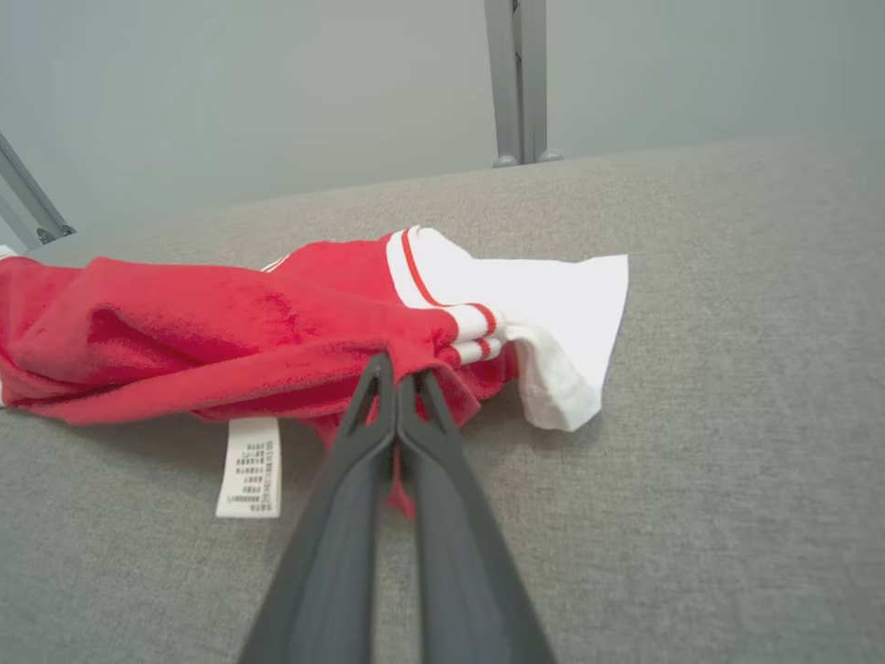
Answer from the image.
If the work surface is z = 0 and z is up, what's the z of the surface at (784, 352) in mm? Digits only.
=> 0
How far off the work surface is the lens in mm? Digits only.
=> 160
